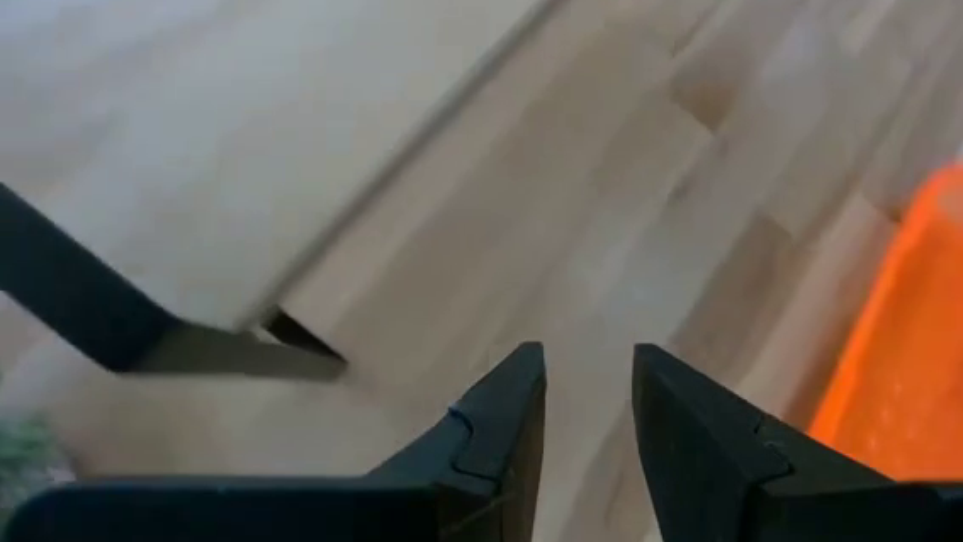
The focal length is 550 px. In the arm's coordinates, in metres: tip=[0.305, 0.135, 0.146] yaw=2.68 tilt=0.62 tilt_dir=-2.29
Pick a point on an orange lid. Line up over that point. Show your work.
Orange lid: at (957, 396)
Where the gripper would land: (511, 397)
Gap right in the image ≈ 0.249 m
Gap up in the image ≈ 0.000 m
Image right, in the arm's axes = (cos(yaw), sin(yaw)) = (cos(2.68), sin(2.68)) = (-0.895, 0.445)
Image up, in the arm's axes = (-sin(yaw), cos(yaw)) = (-0.445, -0.895)
Move = gap right × image right + gap up × image up = 0.249 × (-0.895, 0.445) + 0.000 × (-0.445, -0.895) = (-0.223, 0.111) m
New position = tip + move = (0.305, 0.135) + (-0.223, 0.111) = (0.082, 0.246) m
Length of the move = √((-0.223)² + 0.111²) = 0.249 m
Lined up before moving (within 0.02 m)? 0.249 ≥ 0.02, so no
